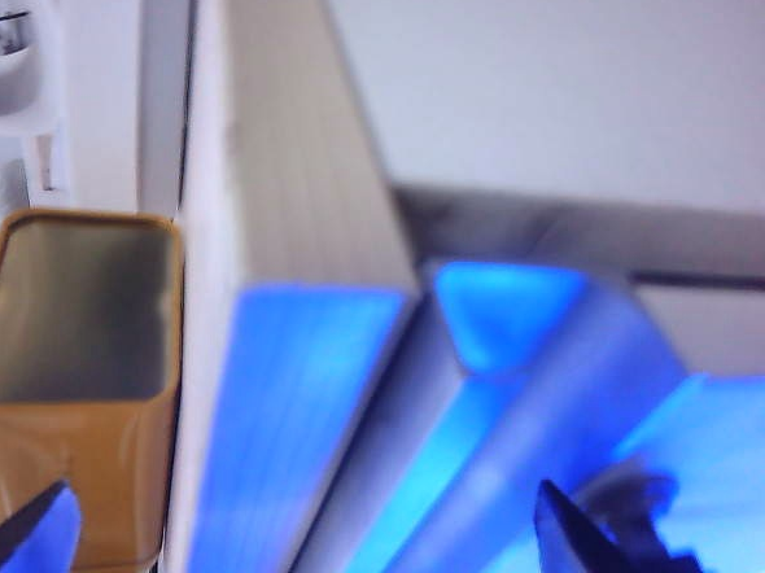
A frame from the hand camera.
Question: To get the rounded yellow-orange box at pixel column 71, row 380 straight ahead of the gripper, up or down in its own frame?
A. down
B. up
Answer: A. down

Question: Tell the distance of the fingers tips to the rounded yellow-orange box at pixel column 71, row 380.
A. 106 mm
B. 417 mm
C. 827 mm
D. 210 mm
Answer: A. 106 mm

